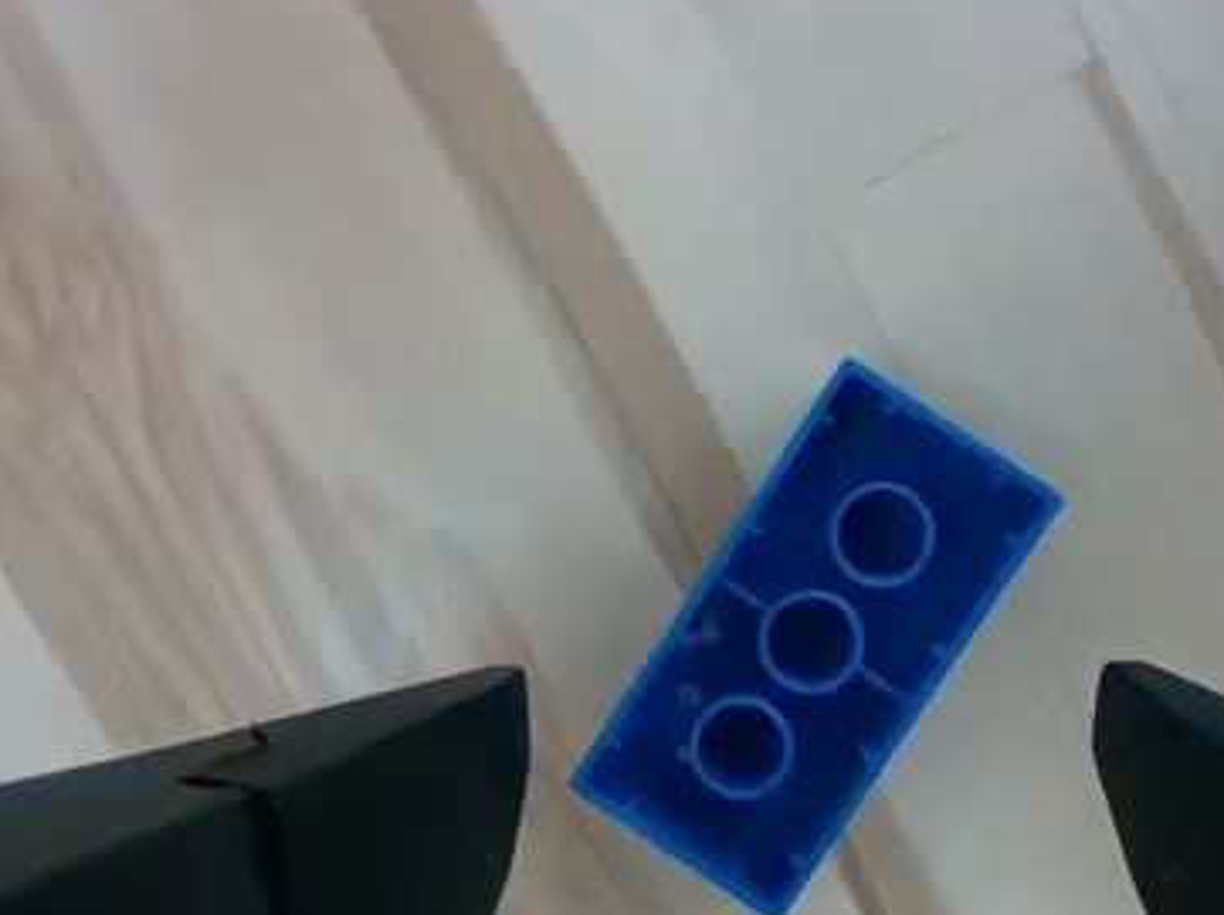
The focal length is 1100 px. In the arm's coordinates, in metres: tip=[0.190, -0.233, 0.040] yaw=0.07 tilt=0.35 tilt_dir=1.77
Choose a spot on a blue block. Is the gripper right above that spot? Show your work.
Blue block: at (825, 638)
Spot straight below the gripper: (806, 679)
Gap right in the image ~ 0.002 m
Gap up in the image ~ 0.006 m
Image right, in the arm's axes = (cos(yaw), sin(yaw)) = (cos(0.07), sin(0.07)) = (0.998, 0.070)
Image up, in the arm's axes = (-sin(yaw), cos(yaw)) = (-0.070, 0.998)
Move = gap right * image right + gap up * image up = 0.002 * (0.998, 0.070) + 0.006 * (-0.070, 0.998) = (0.002, 0.006) m
New position = tip + move = (0.190, -0.233) + (0.002, 0.006) = (0.192, -0.227) m
Length of the move = sqrt(0.002**2 + 0.006**2) = 0.006 m
Lined up (within 0.02 m)? 0.006 < 0.02, so yes
